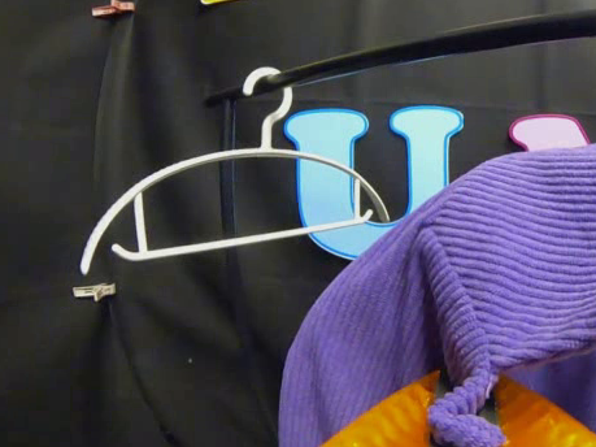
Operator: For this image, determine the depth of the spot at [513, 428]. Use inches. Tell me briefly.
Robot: The spot at [513, 428] is at a depth of 3.6 in.
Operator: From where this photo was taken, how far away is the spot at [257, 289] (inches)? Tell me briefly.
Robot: From the viewpoint of this photo, the spot at [257, 289] is 37.1 in away.
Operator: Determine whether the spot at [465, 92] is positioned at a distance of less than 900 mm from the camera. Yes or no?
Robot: yes
